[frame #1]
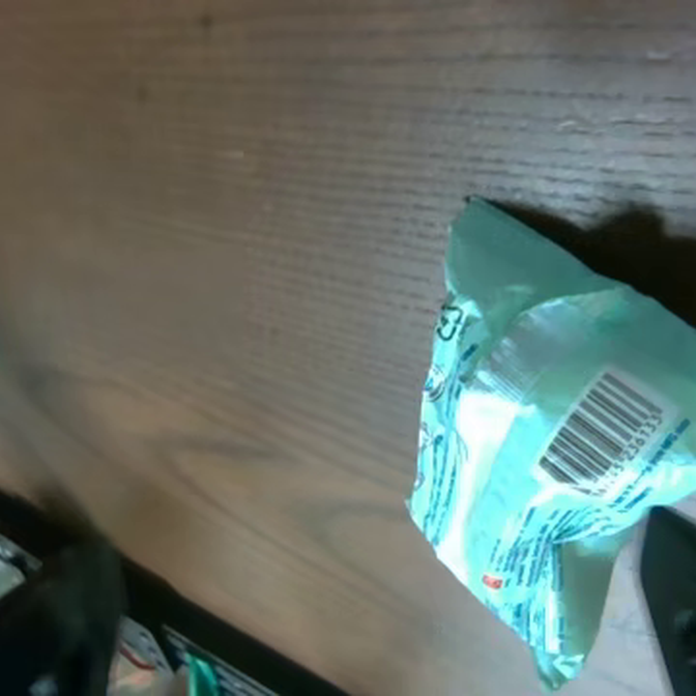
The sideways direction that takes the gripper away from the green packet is left.
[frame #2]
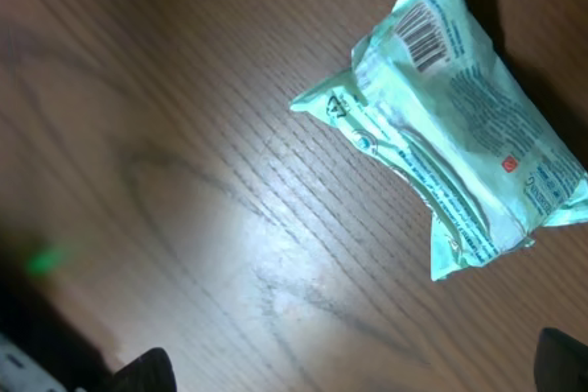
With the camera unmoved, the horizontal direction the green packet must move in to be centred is left.
